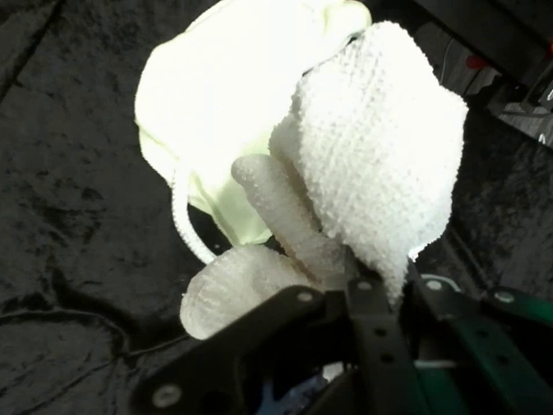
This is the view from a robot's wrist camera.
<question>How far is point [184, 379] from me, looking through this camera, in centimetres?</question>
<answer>8.9 cm</answer>
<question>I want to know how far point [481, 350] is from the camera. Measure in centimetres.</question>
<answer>8.9 cm</answer>
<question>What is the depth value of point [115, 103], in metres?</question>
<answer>0.409 m</answer>
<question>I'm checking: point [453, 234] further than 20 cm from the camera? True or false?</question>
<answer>True</answer>
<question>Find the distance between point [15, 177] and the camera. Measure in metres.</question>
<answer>0.407 m</answer>
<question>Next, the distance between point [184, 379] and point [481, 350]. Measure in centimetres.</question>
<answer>6.4 cm</answer>
